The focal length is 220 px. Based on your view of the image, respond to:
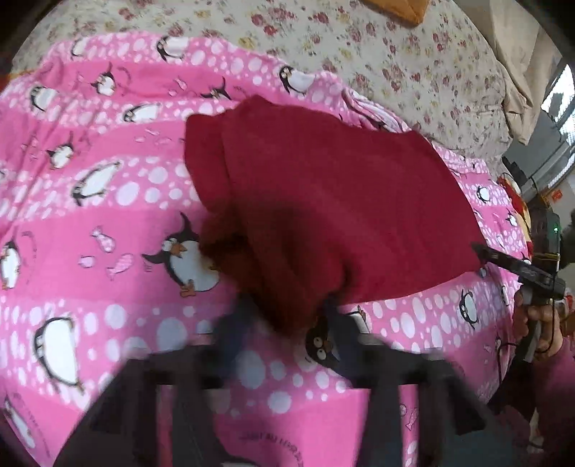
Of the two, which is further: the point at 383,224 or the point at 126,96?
the point at 126,96

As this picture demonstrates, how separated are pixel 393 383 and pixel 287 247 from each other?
9.0 centimetres

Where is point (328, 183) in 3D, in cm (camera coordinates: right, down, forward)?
(3.1, -4.4, 16.4)

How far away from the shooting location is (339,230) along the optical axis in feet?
0.462

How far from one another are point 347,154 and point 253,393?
209 mm

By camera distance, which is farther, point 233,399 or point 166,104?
point 166,104

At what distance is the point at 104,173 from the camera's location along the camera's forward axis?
0.450 feet

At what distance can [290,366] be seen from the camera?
0.114 m

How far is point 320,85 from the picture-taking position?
10.45 inches

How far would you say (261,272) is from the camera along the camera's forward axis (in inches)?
4.74

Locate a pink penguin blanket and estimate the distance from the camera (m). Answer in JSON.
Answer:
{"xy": [107, 223], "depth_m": 0.119}

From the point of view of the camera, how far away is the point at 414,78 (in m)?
0.328

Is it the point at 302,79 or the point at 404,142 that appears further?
the point at 404,142

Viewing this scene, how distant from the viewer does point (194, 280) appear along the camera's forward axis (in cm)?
12.4

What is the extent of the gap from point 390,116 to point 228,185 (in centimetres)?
33.4

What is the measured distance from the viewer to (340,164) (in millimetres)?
184

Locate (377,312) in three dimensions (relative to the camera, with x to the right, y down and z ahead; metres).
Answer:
(0.068, 0.054, 0.152)

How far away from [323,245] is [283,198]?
4.0 cm
